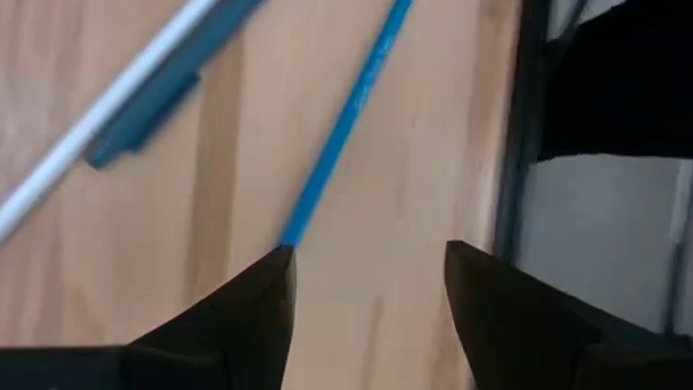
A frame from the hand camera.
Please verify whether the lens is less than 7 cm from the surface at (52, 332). no
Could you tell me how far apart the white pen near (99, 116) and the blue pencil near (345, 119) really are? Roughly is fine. 9 cm
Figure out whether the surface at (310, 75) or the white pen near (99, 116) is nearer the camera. the white pen near (99, 116)
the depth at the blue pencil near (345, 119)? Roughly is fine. 18 cm
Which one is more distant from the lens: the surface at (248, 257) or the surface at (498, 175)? the surface at (498, 175)
